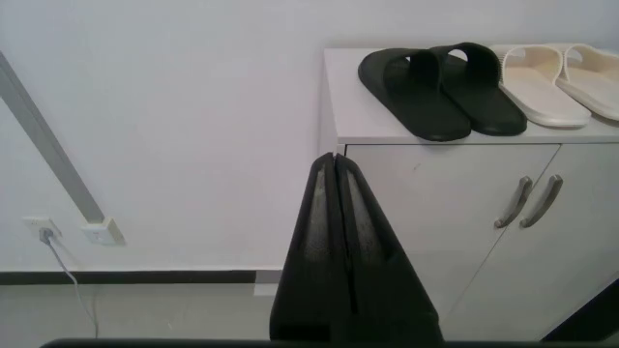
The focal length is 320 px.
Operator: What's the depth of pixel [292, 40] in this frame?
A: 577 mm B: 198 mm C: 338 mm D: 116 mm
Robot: A
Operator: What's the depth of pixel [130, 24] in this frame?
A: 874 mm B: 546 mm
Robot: B
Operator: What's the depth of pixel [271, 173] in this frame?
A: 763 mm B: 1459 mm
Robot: A
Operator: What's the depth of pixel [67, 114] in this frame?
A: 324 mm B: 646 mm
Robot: B
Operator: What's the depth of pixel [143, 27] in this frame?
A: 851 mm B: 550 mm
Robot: B
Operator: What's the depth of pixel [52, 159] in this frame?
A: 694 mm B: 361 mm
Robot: A
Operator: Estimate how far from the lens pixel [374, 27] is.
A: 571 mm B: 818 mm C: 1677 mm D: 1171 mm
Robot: A
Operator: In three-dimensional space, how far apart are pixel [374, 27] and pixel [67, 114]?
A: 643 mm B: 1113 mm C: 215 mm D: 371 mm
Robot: A
